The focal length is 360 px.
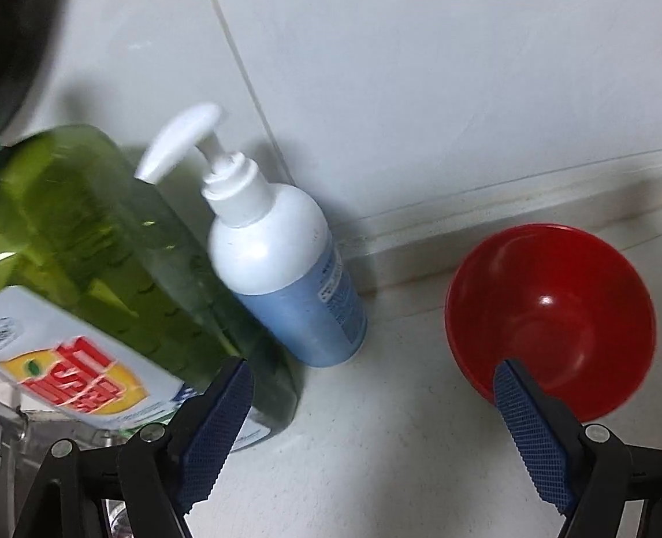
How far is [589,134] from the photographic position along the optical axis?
0.187m

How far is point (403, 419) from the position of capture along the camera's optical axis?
8.23 inches

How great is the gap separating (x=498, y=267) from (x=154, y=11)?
23.3 centimetres

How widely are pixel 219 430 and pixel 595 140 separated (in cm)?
28.0

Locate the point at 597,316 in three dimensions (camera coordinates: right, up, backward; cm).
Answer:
(16.5, -3.1, -17.5)

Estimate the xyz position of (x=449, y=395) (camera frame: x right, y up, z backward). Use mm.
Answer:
(74, -82, -209)

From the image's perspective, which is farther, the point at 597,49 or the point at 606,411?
the point at 597,49

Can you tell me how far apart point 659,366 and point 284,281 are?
25.5 cm

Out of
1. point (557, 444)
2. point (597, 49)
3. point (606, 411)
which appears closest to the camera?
point (557, 444)

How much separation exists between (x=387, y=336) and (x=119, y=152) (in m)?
0.204

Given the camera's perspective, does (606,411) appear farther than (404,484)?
No

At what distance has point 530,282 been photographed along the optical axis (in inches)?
7.87

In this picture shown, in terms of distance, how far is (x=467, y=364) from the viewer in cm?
15.9

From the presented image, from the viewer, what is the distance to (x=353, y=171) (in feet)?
0.673

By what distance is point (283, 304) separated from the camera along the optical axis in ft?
0.555

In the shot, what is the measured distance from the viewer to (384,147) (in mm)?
194

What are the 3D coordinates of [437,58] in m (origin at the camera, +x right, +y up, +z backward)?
(0.051, 0.108, -0.152)

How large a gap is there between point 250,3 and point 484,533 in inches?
11.80

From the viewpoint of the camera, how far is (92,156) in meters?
0.103

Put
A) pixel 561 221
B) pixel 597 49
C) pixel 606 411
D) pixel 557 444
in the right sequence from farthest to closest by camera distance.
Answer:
pixel 561 221
pixel 597 49
pixel 606 411
pixel 557 444

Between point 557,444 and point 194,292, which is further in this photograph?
point 194,292

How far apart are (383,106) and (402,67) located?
2.4cm

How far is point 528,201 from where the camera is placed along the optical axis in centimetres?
22.6
